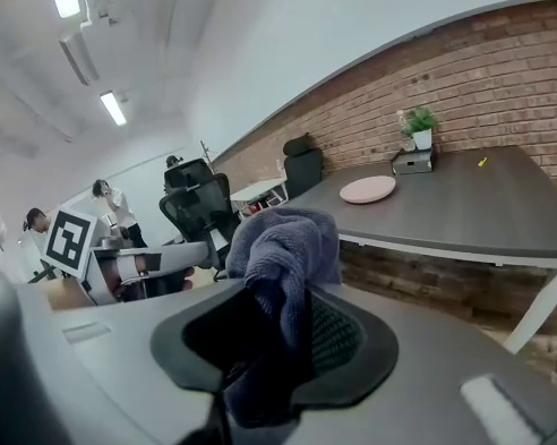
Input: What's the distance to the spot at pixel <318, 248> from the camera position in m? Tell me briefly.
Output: Roughly 0.12 m.
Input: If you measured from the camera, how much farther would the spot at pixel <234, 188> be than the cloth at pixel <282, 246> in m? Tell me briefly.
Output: by 3.38 m
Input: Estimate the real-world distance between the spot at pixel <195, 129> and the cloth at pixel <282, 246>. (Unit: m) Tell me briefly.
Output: About 4.25 m, straight-line.
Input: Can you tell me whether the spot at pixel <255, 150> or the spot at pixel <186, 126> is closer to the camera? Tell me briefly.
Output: The closer one is the spot at pixel <255, 150>.
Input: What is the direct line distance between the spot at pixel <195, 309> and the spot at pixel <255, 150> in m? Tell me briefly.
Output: About 2.34 m.
